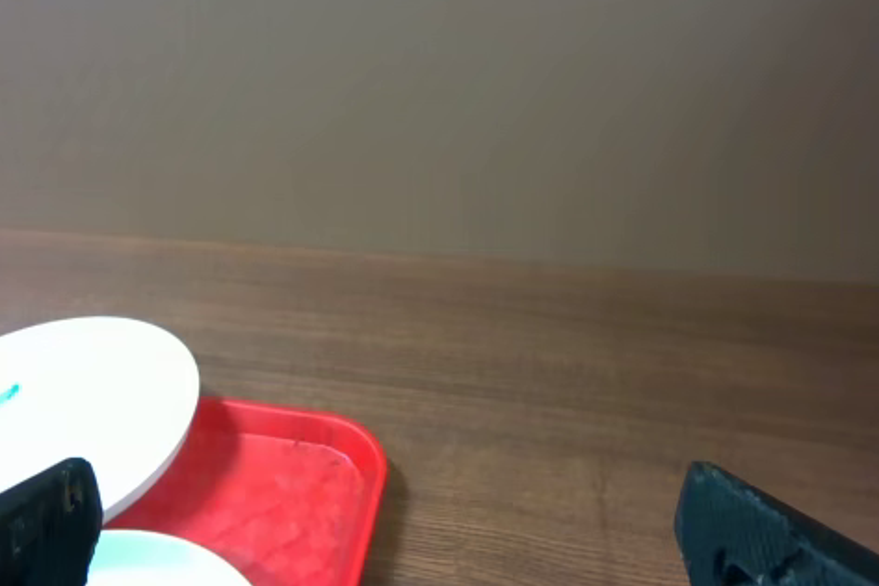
[request] Looking at the image, does the white plate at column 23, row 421 sit to the right of the end effector? Answer in JSON.
[reply] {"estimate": false}
[request] Quick check: fingertips to the white plate, along the approach axis, how far in mm? Answer in JSON.
[reply] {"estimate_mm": 225}
